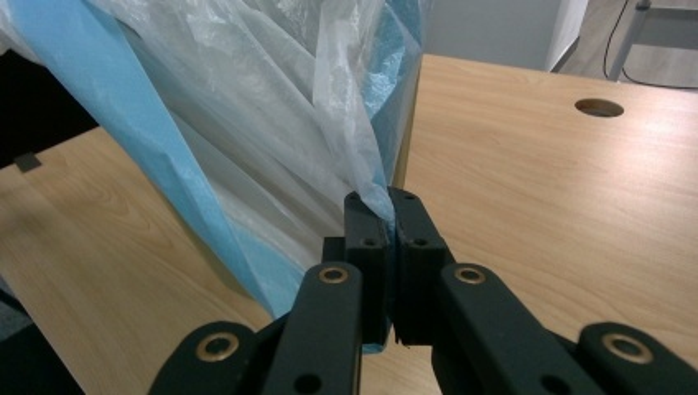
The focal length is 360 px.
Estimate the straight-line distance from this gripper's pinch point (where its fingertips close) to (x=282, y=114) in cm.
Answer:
5.1

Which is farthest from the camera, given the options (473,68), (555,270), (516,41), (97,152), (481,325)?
(516,41)

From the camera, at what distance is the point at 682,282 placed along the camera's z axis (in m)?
0.23

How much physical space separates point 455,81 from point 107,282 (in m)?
0.47

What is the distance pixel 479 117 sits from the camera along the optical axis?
1.390ft

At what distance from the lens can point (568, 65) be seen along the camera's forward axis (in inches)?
78.61

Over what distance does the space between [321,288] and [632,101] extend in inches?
20.16

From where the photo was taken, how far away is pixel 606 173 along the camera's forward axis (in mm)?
326

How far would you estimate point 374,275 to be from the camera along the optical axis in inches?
3.13

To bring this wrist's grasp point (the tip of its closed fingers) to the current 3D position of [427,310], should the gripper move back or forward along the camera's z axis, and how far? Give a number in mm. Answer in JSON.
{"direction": "back", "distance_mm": 32}

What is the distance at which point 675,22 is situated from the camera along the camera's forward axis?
138.9 centimetres

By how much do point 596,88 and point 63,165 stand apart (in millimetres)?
668

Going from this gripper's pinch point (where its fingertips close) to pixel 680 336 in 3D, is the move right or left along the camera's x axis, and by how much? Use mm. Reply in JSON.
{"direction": "right", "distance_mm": 184}

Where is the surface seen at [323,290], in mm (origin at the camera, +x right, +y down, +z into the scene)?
(-5, 17, 66)

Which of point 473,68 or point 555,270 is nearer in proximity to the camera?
point 555,270

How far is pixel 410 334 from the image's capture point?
82mm

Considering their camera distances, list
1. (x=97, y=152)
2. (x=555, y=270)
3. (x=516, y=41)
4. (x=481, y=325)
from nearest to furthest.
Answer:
(x=481, y=325), (x=555, y=270), (x=97, y=152), (x=516, y=41)

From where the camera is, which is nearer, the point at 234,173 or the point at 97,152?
the point at 234,173

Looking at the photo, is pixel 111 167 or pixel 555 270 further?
pixel 111 167

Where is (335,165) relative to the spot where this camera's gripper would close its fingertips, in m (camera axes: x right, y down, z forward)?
(-0.013, -0.017, 0.010)

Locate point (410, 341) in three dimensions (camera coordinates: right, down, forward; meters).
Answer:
(0.014, 0.034, 0.083)

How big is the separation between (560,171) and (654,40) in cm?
165.7

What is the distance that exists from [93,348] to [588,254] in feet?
1.15

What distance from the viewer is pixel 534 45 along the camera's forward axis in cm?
163.8

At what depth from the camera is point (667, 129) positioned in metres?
0.37

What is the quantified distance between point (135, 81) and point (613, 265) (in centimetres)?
30.2

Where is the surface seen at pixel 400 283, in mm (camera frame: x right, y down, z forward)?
(12, 20, 82)
